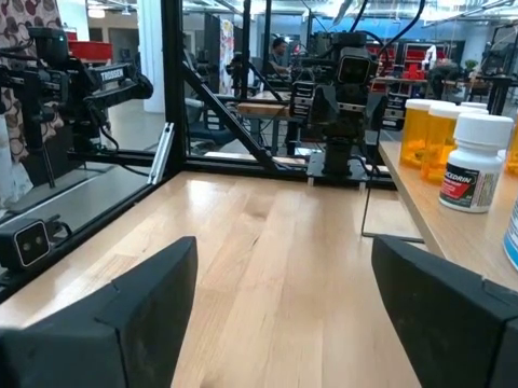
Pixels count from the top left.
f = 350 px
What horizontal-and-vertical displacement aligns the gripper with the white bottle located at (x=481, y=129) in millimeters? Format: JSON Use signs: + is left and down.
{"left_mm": -138, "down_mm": -14}
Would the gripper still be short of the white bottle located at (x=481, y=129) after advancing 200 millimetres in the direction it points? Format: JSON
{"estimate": false}
